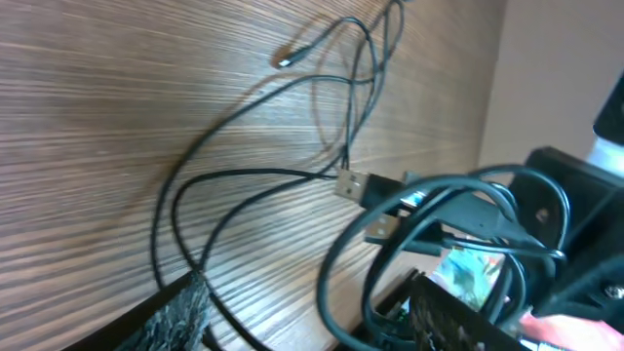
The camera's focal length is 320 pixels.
Estimate depth: the spot at pixel <167, 262>. Report lengths in cm. Leave out the unit. Answer: 18.6
The spot at pixel <603, 245> — depth, in cm? Leave out the unit. Answer: 14.2
Can you estimate how far the spot at pixel <580, 259> is from the spot at pixel <509, 152>, in cm? Leave out the unit. Answer: 76.4
Estimate the distance that separates the spot at pixel <167, 262> and the spot at pixel <314, 289>. Report lengths in cm. Leave out the unit. Answer: 17.1
How far would I have to move to get from the spot at pixel <259, 193> to the spot at pixel <30, 260> in a straight line, in cm? Leave out the unit. Answer: 13.2
Nearer to camera: the spot at pixel <314, 289>, or the spot at pixel <509, 152>? Answer: spot at pixel <314, 289>
the depth at the spot at pixel <30, 260>, in cm? Leave out the unit. Answer: 13.6
